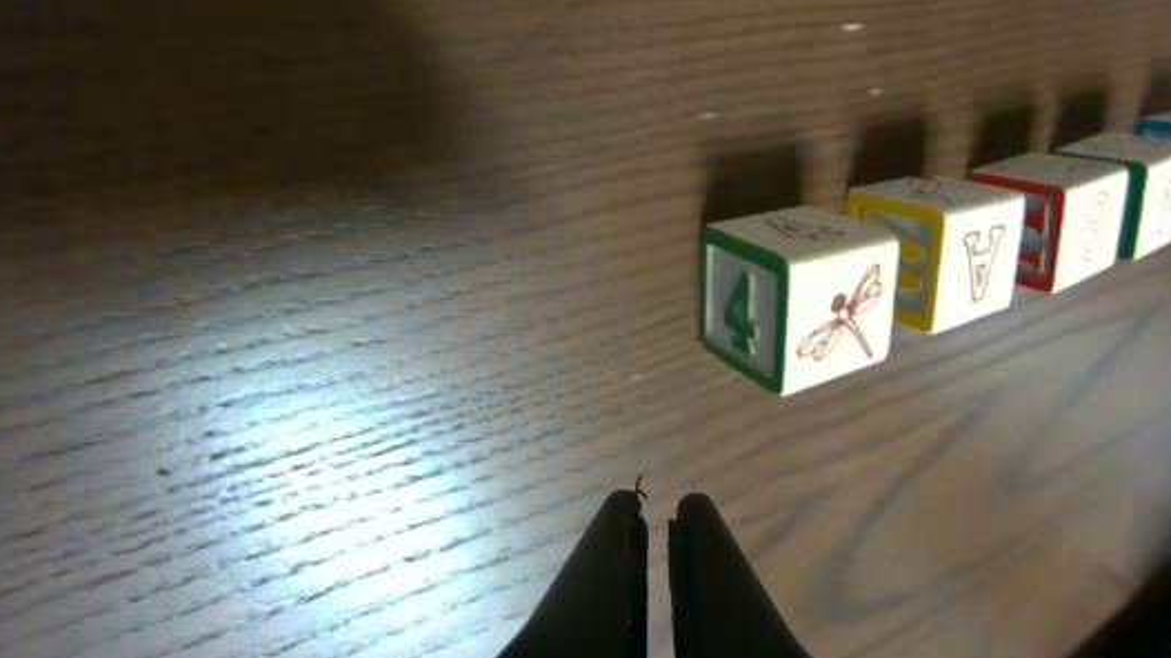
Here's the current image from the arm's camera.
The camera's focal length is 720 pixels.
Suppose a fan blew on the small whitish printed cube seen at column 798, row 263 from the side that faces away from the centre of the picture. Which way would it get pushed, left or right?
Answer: left
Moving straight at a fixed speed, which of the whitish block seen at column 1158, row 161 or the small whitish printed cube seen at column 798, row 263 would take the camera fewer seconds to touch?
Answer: the small whitish printed cube
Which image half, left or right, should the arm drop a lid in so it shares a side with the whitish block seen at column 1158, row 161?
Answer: right
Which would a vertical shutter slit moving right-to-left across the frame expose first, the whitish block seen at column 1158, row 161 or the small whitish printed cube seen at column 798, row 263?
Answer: the whitish block
